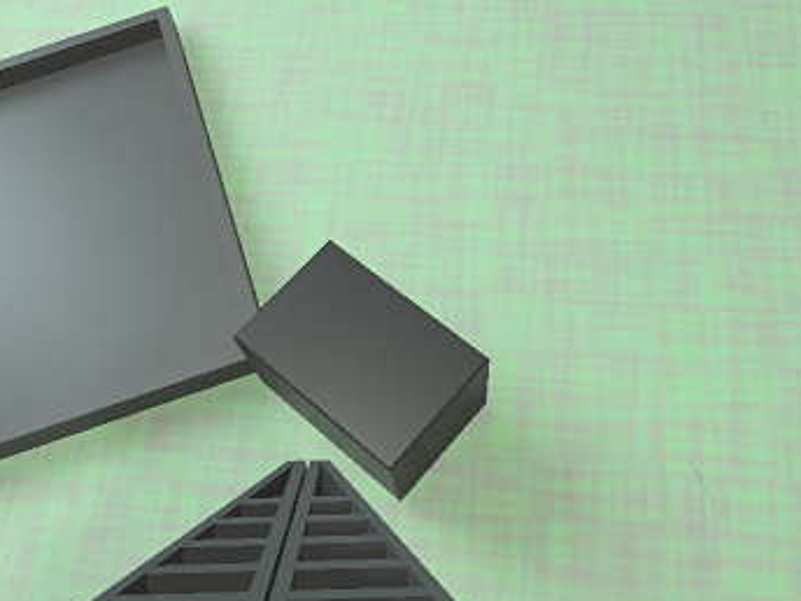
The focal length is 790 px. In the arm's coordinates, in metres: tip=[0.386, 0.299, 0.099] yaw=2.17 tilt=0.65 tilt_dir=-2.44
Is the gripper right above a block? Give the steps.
Block: pixel (366, 366)
Going straight down, the gripper lands at: (370, 563)
Gap right in the image: about 0.004 m
Gap up in the image: about 0.052 m
Image right, in the arm's axes = (cos(yaw), sin(yaw)) = (cos(2.17), sin(2.17)) = (-0.564, 0.826)
Image up, in the arm's axes = (-sin(yaw), cos(yaw)) = (-0.826, -0.564)
Move = gap right * image right + gap up * image up = 0.004 * (-0.564, 0.826) + 0.052 * (-0.826, -0.564) = (-0.045, -0.026) m
Goal = tip + move = (0.386, 0.299) + (-0.045, -0.026) = (0.341, 0.273) m
Distance to move = sqrt((-0.045)^2 + (-0.026)^2) = 0.052 m
Lined up (within 0.02 m)? 0.052 >= 0.02, so no
